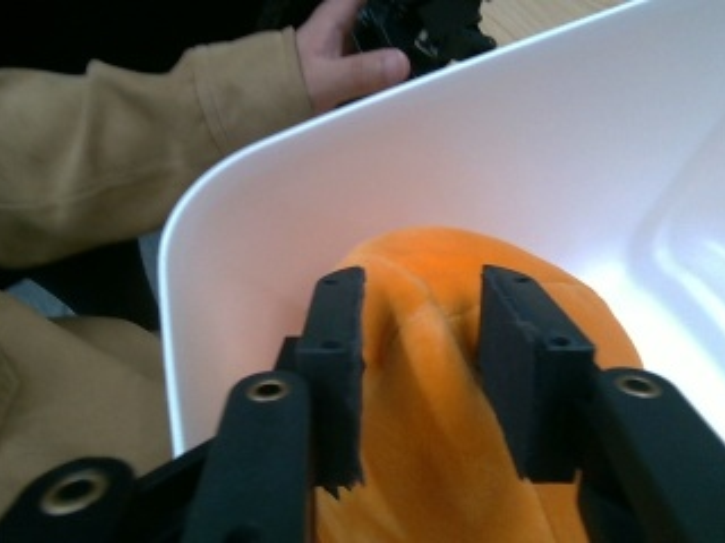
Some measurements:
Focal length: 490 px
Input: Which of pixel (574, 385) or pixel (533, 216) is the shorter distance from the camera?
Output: pixel (574, 385)
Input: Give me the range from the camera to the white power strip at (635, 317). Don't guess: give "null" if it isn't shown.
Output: null
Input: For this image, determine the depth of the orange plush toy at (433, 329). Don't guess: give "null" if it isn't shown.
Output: 10.6 cm
